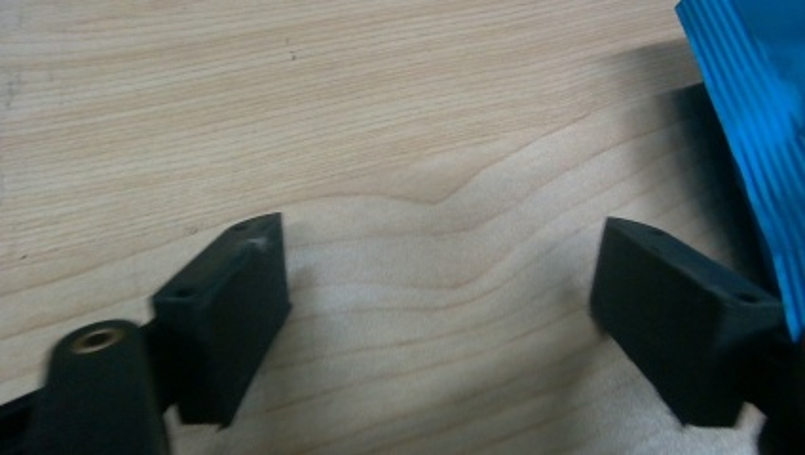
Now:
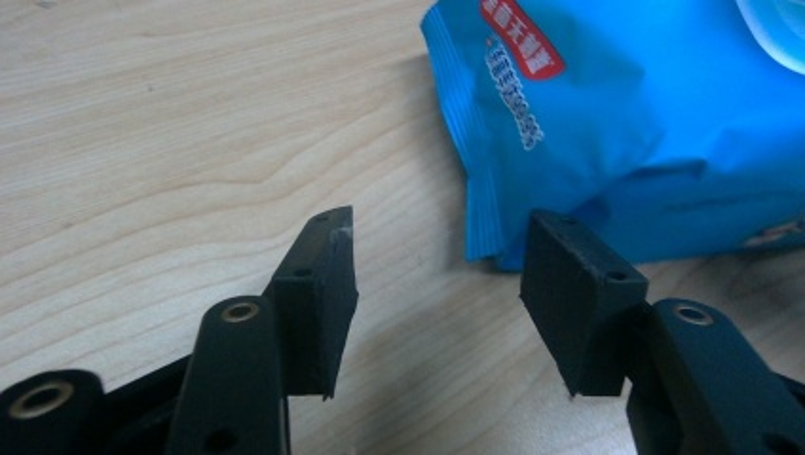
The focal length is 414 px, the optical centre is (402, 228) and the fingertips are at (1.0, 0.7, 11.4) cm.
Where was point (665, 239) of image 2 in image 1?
out of view
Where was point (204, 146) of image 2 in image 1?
[361, 142]
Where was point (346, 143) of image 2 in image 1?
[548, 161]
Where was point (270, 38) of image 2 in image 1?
[440, 6]
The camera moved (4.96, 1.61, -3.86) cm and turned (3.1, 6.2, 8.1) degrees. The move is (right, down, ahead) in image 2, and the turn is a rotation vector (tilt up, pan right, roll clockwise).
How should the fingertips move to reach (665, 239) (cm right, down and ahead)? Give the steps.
In image 1: out of view, so can't triangulate
Depth by eye ≈ 11.7 cm
Right of the camera = (x - centre x) × depth / focal length = (665 - 402) × 11.7 / 414 = 7.4 cm
Down from the camera = (y - centre y) × depth / focal length = (239 - 228) × 11.7 / 414 = 0.3 cm
Offset = (right, down, depth) - fingertips = (7.4, 0.3, 11.7) - (1.0, 0.7, 11.4) = (6.4, -0.4, 0.3) cm
Between the fingers? no
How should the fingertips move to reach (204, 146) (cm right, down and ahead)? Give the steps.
In image 1: (361, 142)
Lens distortion: small
Corrected for the turn = (361, 142) rotated by (-3.1, -6.2, -8.1) degrees = (306, 174)
Disparity in x = 306 - 204 = 102 px
Pixels from centre = 306 - 402 = -96 px
Depth = (focal length × move right - pixels from centre × move ahead) / disparity = (414 × 4.96 - (-96) × (-3.86)) / 102 = (2053.44 - 370.56) / 102 = 1682.88 / 102 = 16.5 cm
Right of the camera = (x - centre x) × depth / focal length = (204 - 402) × 16.5 / 414 = -7.9 cm
Down from the camera = (y - centre y) × depth / focal length = (146 - 228) × 16.5 / 414 = -3.3 cm
Offset = (right, down, depth) - fingertips = (-7.9, -3.3, 16.5) - (1.0, 0.7, 11.4) = (-8.9, -4.0, 5.1) cm
Between the fingers? no
